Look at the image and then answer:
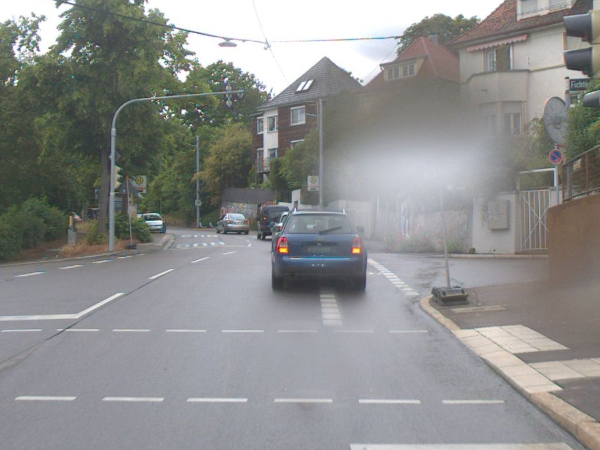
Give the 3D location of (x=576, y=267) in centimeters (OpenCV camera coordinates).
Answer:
(429, 62, 1424)

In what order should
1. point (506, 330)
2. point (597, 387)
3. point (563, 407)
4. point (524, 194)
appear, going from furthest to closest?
point (524, 194) > point (506, 330) > point (597, 387) > point (563, 407)

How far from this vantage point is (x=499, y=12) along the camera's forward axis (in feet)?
168

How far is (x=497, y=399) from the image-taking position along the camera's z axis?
747 centimetres

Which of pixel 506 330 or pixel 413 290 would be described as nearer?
pixel 506 330

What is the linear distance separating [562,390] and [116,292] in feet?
33.5

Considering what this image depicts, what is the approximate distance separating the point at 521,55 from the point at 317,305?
37.4 meters

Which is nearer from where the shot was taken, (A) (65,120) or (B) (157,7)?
(A) (65,120)

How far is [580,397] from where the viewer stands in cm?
697

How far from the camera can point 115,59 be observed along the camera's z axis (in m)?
37.6

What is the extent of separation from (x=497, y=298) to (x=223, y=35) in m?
15.5

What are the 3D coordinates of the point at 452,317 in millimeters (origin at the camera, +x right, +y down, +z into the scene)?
(2054, 1173, 12364)

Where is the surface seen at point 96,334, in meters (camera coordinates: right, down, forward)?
(-2.40, 1.24, 11.05)

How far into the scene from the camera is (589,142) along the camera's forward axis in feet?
47.6

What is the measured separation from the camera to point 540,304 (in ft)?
42.4

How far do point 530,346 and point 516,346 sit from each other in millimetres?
141

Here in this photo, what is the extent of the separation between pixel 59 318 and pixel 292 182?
2254 inches

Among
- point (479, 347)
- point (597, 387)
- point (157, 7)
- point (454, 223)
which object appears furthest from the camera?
point (157, 7)

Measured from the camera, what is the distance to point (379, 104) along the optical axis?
77.4m

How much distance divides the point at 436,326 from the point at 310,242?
14.3 feet

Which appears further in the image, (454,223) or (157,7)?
(157,7)

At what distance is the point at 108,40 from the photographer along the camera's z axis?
125 feet

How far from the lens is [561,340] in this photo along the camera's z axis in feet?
32.0
